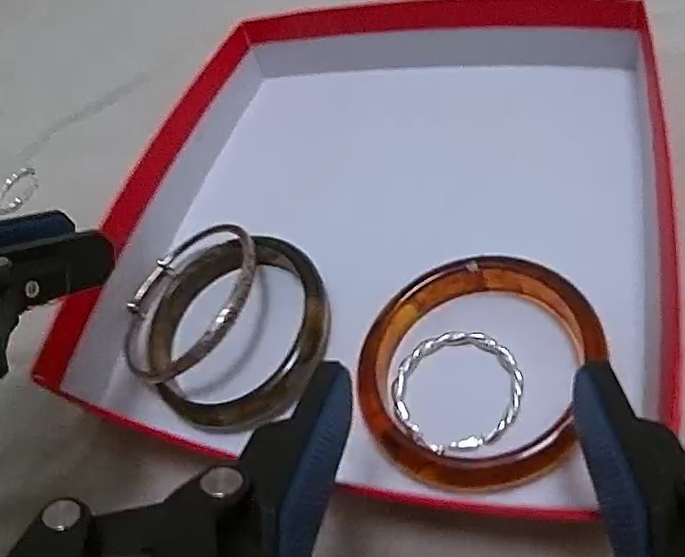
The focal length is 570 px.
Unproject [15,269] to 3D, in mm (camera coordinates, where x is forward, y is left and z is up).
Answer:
(141, 95, 0)

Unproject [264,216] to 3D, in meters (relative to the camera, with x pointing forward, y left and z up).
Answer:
(0.235, 0.033, 0.025)

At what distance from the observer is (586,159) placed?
0.197 meters

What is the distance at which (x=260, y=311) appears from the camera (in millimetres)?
209

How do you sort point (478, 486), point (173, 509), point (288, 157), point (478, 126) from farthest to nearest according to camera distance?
point (288, 157), point (478, 126), point (478, 486), point (173, 509)

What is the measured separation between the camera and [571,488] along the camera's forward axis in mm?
137

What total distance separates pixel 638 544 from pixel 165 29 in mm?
436

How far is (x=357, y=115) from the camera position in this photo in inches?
9.95

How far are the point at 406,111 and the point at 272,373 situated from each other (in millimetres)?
130

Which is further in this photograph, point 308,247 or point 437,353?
point 308,247

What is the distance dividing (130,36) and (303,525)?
16.90 inches

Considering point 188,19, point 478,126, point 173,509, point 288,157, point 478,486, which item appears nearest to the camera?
point 173,509

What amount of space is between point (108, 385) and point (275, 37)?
186 mm

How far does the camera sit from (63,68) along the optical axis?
419 mm

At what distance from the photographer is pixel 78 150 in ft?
1.071

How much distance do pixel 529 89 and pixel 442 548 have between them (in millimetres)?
188

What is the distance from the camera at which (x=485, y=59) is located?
0.792ft

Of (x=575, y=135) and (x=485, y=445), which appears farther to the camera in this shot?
(x=575, y=135)

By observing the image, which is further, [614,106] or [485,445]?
[614,106]

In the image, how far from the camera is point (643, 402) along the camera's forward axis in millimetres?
142

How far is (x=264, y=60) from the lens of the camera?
0.285 metres

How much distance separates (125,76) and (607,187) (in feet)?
1.081

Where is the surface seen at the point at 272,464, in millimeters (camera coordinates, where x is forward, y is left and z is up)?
(92, 13, -31)
